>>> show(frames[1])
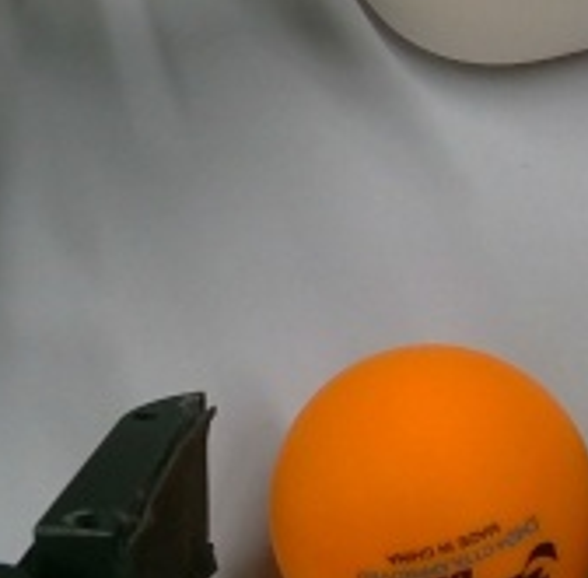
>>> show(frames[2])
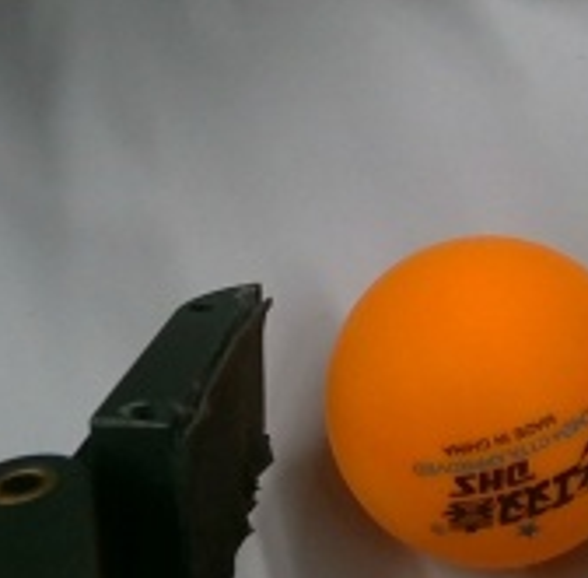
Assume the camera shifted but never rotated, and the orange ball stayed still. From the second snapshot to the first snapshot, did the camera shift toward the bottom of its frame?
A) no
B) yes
A
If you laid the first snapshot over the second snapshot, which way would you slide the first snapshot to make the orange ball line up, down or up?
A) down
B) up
B
